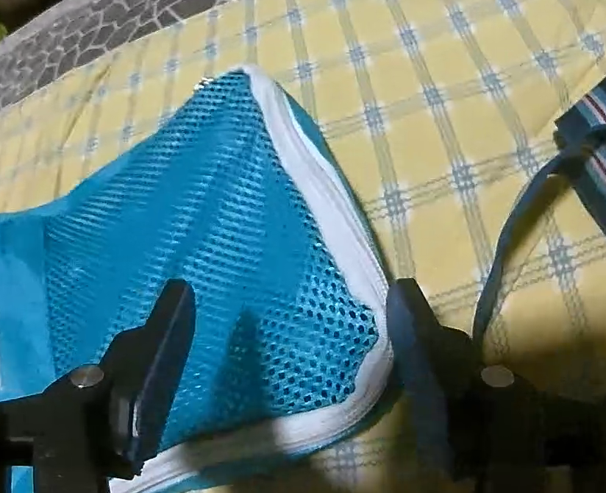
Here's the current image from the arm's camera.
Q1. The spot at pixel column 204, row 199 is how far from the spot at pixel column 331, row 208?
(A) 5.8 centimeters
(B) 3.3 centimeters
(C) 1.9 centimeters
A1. A

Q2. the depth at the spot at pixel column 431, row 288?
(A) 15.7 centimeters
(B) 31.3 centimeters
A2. A

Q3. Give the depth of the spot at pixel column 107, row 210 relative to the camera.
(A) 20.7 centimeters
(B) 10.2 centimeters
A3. A

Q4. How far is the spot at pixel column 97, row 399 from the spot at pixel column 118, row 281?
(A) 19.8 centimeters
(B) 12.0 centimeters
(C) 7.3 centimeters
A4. B

